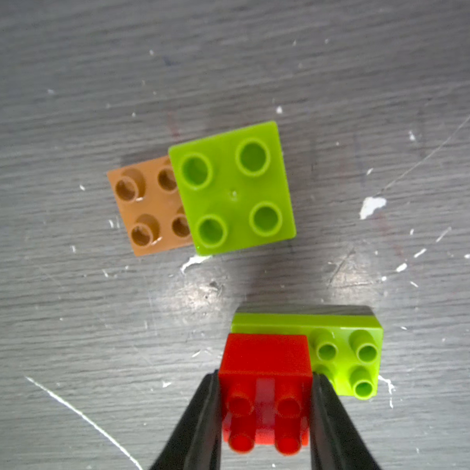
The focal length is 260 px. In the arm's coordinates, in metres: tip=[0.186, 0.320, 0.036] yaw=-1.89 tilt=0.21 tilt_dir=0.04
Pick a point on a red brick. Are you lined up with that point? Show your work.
Red brick: at (266, 353)
Where the gripper would land: (276, 386)
Offset right in the image ≈ -0.003 m
Offset up in the image ≈ 0.010 m
Image right, in the arm's axes = (cos(yaw), sin(yaw)) = (cos(-1.89), sin(-1.89)) = (-0.314, -0.949)
Image up, in the arm's axes = (-sin(yaw), cos(yaw)) = (0.949, -0.314)
Move = offset right × image right + offset up × image up = -0.003 × (-0.314, -0.949) + 0.010 × (0.949, -0.314) = (0.010, 0.000) m
New position = tip + move = (0.186, 0.320) + (0.010, 0.000) = (0.196, 0.320) m
Distance to move = √(0.010² + 0.000²) = 0.010 m
Lined up (within 0.02 m)? 0.010 < 0.02, so yes
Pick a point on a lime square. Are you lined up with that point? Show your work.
Lime square: at (234, 183)
Where the gripper would land: (276, 386)
Offset right in the image ≈ -0.012 m
Offset up in the image ≈ 0.068 m
Image right, in the arm's axes = (cos(yaw), sin(yaw)) = (cos(-1.89), sin(-1.89)) = (-0.314, -0.949)
Image up, in the arm's axes = (-sin(yaw), cos(yaw)) = (0.949, -0.314)
Move = offset right × image right + offset up × image up = -0.012 × (-0.314, -0.949) + 0.068 × (0.949, -0.314) = (0.068, -0.010) m
New position = tip + move = (0.186, 0.320) + (0.068, -0.010) = (0.254, 0.310) m
Distance to move = √(0.068² + (-0.010)²) = 0.069 m
Lined up (within 0.02 m)? 0.069 ≥ 0.02, so no
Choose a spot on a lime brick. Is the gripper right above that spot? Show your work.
Lime brick: at (350, 346)
Where the gripper would land: (276, 386)
Offset right in the image ≈ 0.030 m
Offset up in the image ≈ 0.006 m
Image right, in the arm's axes = (cos(yaw), sin(yaw)) = (cos(-1.89), sin(-1.89)) = (-0.314, -0.949)
Image up, in the arm's axes = (-sin(yaw), cos(yaw)) = (0.949, -0.314)
Move = offset right × image right + offset up × image up = 0.030 × (-0.314, -0.949) + 0.006 × (0.949, -0.314) = (-0.004, -0.030) m
New position = tip + move = (0.186, 0.320) + (-0.004, -0.030) = (0.182, 0.290) m
Distance to move = √((-0.004)² + (-0.030)²) = 0.030 m
Lined up (within 0.02 m)? 0.030 ≥ 0.02, so no
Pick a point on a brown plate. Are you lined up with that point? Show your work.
Brown plate: at (142, 212)
Where the gripper would land: (276, 386)
Offset right in the image ≈ -0.050 m
Offset up in the image ≈ 0.056 m
Image right, in the arm's axes = (cos(yaw), sin(yaw)) = (cos(-1.89), sin(-1.89)) = (-0.314, -0.949)
Image up, in the arm's axes = (-sin(yaw), cos(yaw)) = (0.949, -0.314)
Move = offset right × image right + offset up × image up = -0.050 × (-0.314, -0.949) + 0.056 × (0.949, -0.314) = (0.069, 0.030) m
New position = tip + move = (0.186, 0.320) + (0.069, 0.030) = (0.255, 0.350) m
Distance to move = √(0.069² + 0.030²) = 0.075 m
Lined up (within 0.02 m)? 0.075 ≥ 0.02, so no
